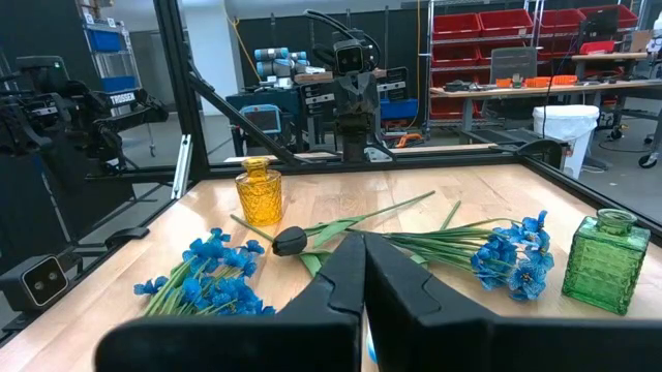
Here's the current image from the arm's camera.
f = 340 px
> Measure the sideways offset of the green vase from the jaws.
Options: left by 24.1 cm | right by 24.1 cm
right by 24.1 cm
